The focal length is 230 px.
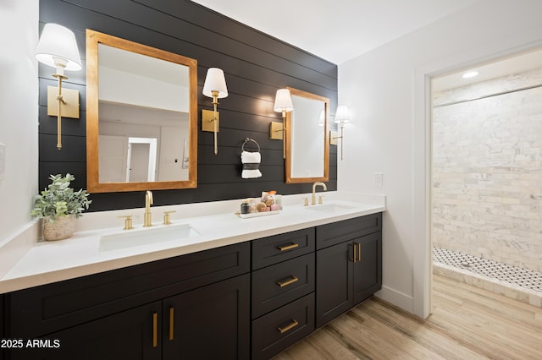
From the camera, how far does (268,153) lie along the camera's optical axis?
2117mm

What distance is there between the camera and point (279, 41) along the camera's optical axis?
2178 millimetres

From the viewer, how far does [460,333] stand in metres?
1.74

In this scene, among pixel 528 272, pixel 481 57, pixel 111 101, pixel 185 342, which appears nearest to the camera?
pixel 185 342

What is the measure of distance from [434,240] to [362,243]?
225 cm

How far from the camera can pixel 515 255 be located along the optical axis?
272cm

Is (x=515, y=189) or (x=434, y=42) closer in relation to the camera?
(x=434, y=42)

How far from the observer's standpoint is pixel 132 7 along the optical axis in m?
1.46

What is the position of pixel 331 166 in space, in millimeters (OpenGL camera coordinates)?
(697, 161, -2619)

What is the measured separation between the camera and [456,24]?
5.78ft

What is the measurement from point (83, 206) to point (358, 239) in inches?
78.5

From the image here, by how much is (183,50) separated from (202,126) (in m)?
0.55

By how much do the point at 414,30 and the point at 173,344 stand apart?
9.41 ft

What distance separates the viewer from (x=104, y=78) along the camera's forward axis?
1.37 m

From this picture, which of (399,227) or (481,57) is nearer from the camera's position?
(481,57)

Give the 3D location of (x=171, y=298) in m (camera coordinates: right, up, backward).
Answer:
(-0.46, -0.55, -1.05)

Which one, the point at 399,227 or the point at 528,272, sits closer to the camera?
the point at 399,227

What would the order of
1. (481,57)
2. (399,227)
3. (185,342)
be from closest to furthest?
(185,342)
(481,57)
(399,227)

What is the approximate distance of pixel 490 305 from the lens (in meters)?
2.11

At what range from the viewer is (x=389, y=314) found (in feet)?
6.51

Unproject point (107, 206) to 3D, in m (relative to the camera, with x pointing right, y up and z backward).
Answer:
(-0.99, -0.16, -1.38)

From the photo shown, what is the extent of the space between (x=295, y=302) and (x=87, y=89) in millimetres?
1832

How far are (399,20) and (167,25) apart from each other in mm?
1827
